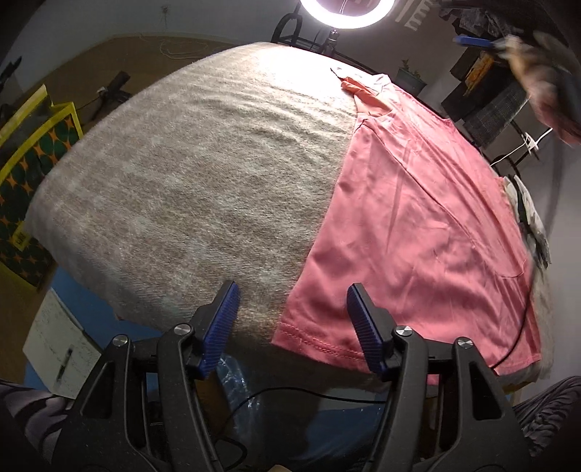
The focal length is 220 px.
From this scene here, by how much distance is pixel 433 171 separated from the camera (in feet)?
0.784

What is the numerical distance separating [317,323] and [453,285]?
0.421ft

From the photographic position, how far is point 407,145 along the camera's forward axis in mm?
248

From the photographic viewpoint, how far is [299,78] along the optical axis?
0.984ft

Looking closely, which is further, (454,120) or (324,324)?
(454,120)

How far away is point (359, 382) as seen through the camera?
0.106 metres

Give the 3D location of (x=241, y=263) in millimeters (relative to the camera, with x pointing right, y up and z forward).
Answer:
(-29, -18, 131)

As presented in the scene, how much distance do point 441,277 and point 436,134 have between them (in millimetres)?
326

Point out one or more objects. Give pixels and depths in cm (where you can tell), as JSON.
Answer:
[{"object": "yellow patterned bag", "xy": [33, 163]}, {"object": "black cable", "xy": [523, 327]}, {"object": "pale cloth", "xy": [528, 207]}, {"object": "beige woven blanket", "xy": [182, 182], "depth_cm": 15.0}, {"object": "pink T-shirt", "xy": [418, 218], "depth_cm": 17.9}]

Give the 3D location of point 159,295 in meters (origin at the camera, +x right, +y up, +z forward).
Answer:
(-0.075, -0.036, 0.109)

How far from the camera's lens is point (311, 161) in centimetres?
19.2

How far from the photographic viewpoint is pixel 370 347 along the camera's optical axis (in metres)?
0.075

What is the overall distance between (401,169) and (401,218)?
0.238 feet

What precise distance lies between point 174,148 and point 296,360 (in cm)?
18.4

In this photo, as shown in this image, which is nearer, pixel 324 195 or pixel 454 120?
pixel 324 195

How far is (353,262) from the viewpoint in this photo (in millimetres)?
138

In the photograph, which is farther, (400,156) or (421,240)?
(400,156)

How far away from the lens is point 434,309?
136 mm
